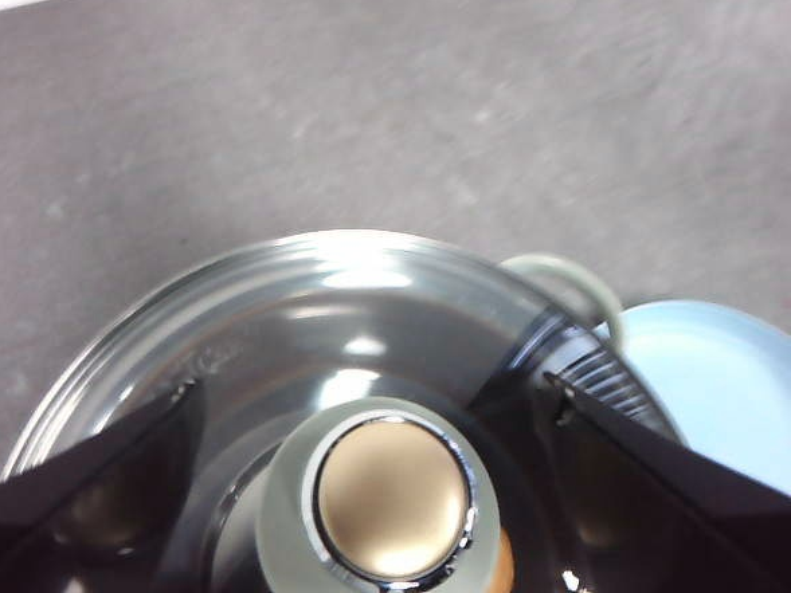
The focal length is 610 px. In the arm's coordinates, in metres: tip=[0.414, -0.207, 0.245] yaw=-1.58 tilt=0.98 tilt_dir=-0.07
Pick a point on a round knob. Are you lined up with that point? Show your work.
Round knob: at (392, 495)
Spot straight below the gripper: (359, 454)
Error right in the image ~ 0.009 m
Error up in the image ~ -0.010 m
Image right, in the arm's axes = (cos(yaw), sin(yaw)) = (cos(-1.58), sin(-1.58)) = (-0.009, -1.000)
Image up, in the arm's axes = (-sin(yaw), cos(yaw)) = (1.000, -0.009)
Move = error right * image right + error up * image up = 0.009 * (-0.009, -1.000) + (-0.010) * (1.000, -0.009) = (-0.010, -0.009) m
Goal = tip + move = (0.414, -0.207) + (-0.010, -0.009) = (0.404, -0.216) m
Length of the move = sqrt((-0.010)**2 + (-0.009)**2) = 0.013 m
Lined up (within 0.02 m)? 0.013 < 0.02, so yes
